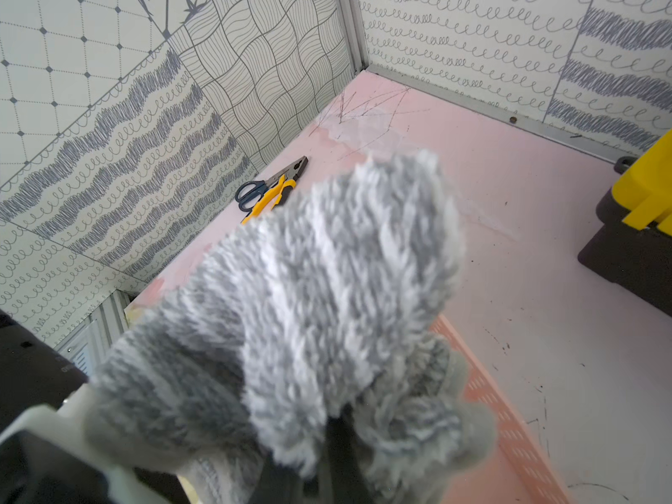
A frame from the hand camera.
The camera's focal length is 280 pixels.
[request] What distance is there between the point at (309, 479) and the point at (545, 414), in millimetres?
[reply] Around 354 mm, point to point.
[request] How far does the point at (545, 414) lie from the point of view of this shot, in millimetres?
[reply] That's 320 mm.
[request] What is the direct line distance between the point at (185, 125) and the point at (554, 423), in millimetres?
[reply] I get 641 mm.
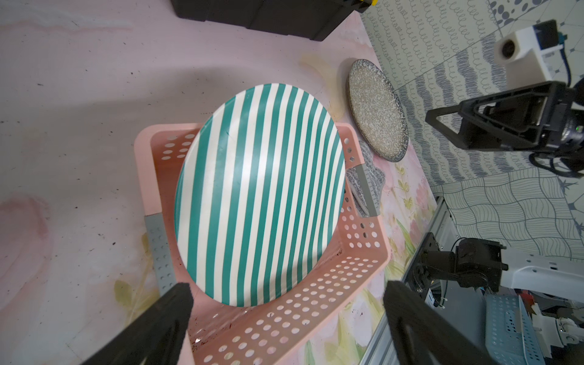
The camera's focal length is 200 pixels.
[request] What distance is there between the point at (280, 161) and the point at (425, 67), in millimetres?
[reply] Around 673 mm, point to point.
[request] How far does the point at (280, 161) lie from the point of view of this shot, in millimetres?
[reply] That's 240 mm.
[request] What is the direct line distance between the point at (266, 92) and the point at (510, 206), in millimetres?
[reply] I get 810 mm.
